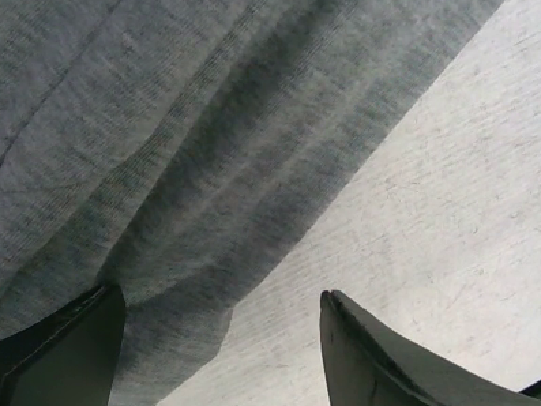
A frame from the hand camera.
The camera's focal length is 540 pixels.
Compared to the surface at (266,282), how much farther from the lens is the surface at (440,316), in cm? Answer: The depth offset of the surface at (440,316) relative to the surface at (266,282) is 5.1 centimeters.
What distance separates the grey cloth near (75,111) from the camera, in cm? Answer: Seen from the camera, the grey cloth near (75,111) lies at a depth of 11.1 centimeters.
If you measured from the camera, would the surface at (112,333) or the surface at (96,4) be closer? Answer: Measured from the camera, the closer of the surface at (112,333) and the surface at (96,4) is the surface at (96,4).
Which one is closer to the lens, the surface at (81,26) or the surface at (504,367), in this image? Answer: Of the surface at (504,367) and the surface at (81,26), the one nearer the lens is the surface at (81,26).
Now find how far the surface at (504,367) is from the grey cloth near (75,111). Answer in cm. Answer: The estimated distance from the surface at (504,367) to the grey cloth near (75,111) is 24.5 centimeters.
How far does the camera sit from the surface at (341,391), in cm? Answer: As far as I can tell, the surface at (341,391) is 11.8 centimeters from the camera.
